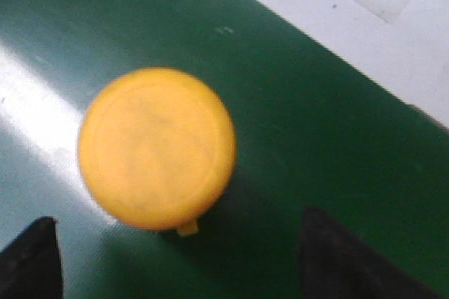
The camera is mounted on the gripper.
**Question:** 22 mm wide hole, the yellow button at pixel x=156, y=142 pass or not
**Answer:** no

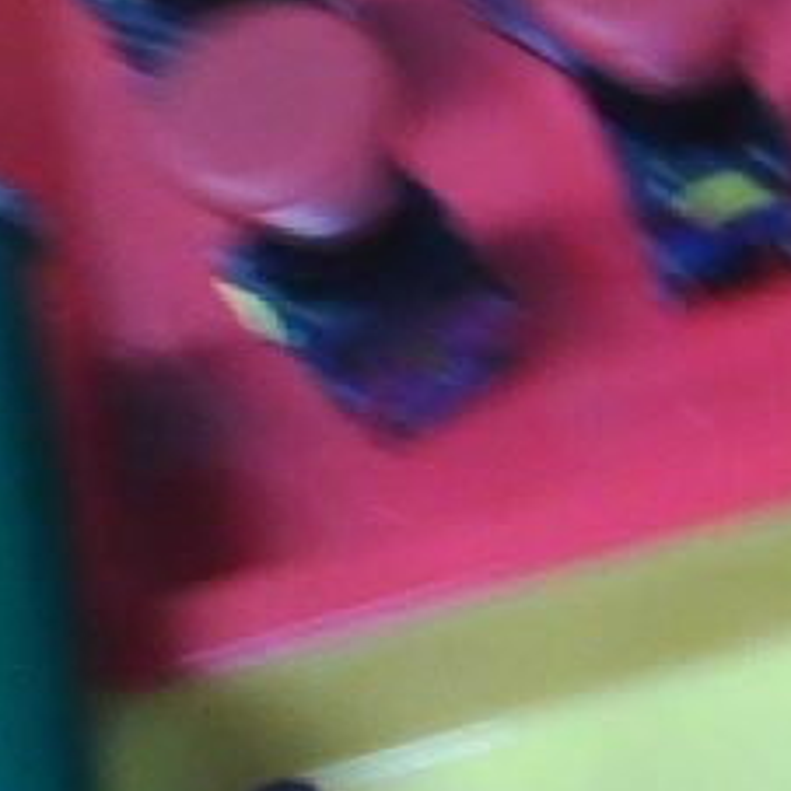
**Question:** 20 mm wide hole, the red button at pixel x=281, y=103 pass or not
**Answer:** no

